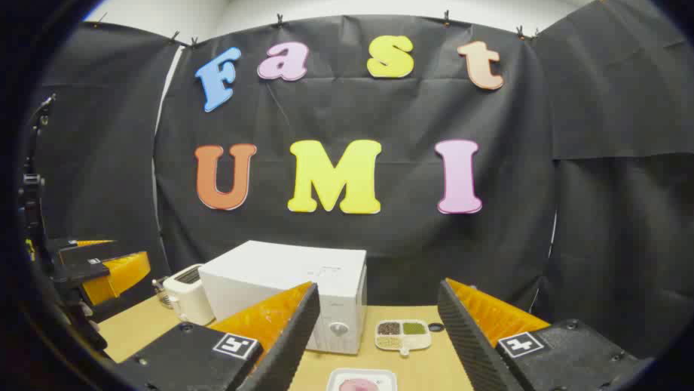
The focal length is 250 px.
Q1. How far does the camera sit from the white toaster at (188,293)?
(A) 48 cm (B) 30 cm
A1. A

Q2. distance camera the surface at (545,66)
(A) 43 cm (B) 30 cm (C) 90 cm (D) 62 cm
A2. D

Q3. Does the round knob at (338,328) fall at a range of less than 20 cm from the camera?
(A) No (B) Yes
A3. A

